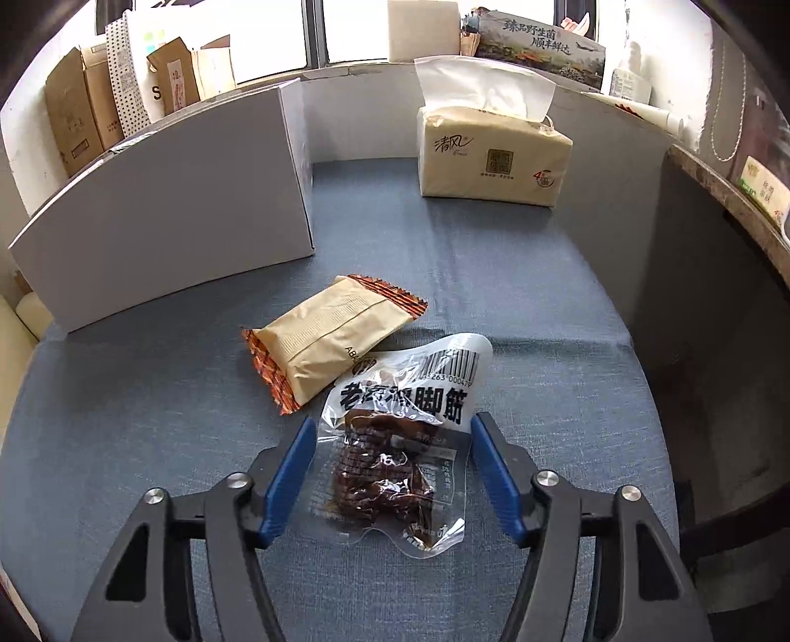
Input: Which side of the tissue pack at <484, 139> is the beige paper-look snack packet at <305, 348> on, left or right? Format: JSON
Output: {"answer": "left"}
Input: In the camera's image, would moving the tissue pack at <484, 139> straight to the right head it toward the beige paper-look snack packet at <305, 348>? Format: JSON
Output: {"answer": "no"}
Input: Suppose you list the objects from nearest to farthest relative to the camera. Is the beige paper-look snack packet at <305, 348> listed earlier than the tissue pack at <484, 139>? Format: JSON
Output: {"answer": "yes"}
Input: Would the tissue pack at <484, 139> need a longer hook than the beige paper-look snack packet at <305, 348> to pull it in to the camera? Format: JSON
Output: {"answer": "yes"}
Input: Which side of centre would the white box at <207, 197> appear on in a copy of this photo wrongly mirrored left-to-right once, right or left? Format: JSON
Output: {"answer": "right"}
